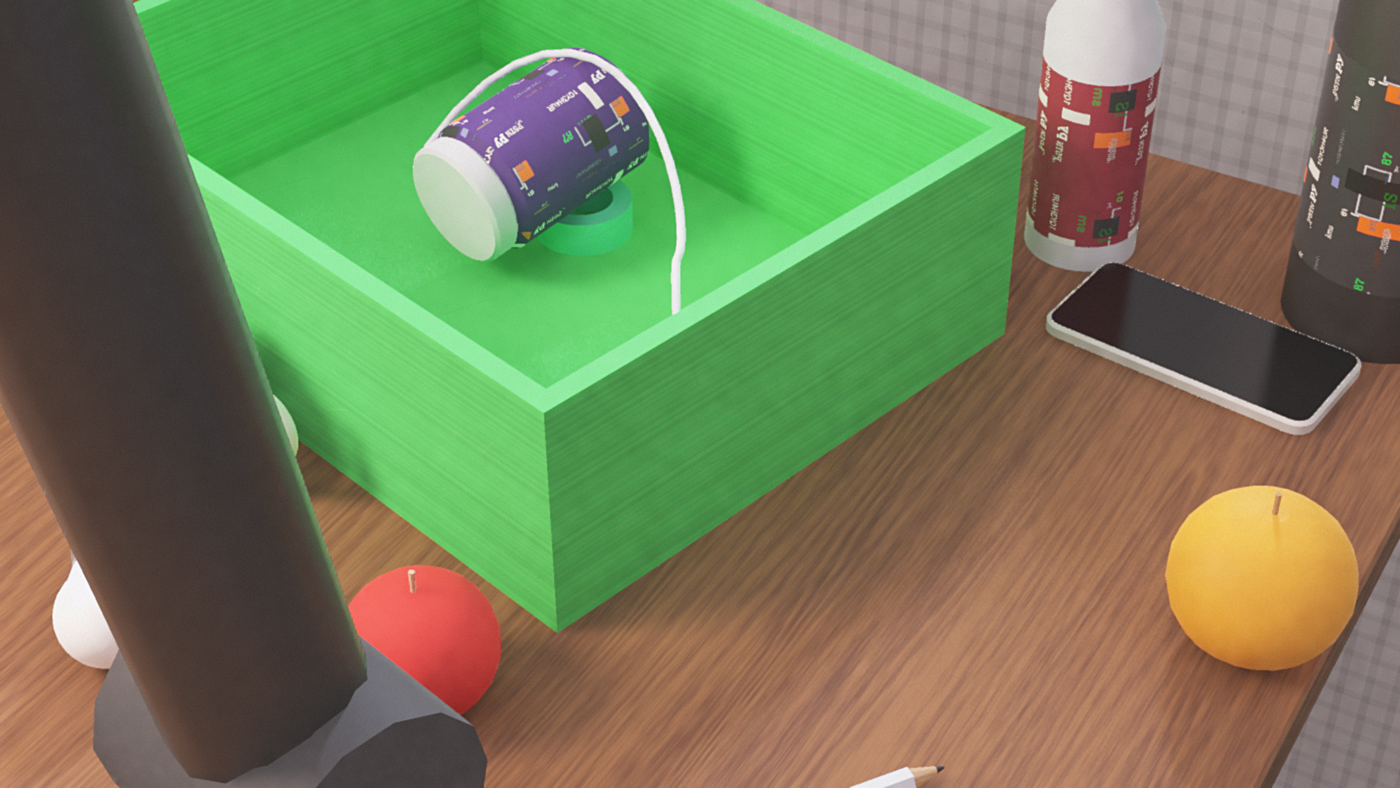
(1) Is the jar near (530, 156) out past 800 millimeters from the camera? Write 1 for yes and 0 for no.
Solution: 1
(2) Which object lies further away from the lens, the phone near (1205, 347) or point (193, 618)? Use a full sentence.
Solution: In terms of distance to the camera, between the phone near (1205, 347) and point (193, 618) the larger belongs to the phone near (1205, 347).
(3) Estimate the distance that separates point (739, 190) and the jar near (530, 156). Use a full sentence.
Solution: The real-world distance between point (739, 190) and the jar near (530, 156) is approximately 146 millimeters.
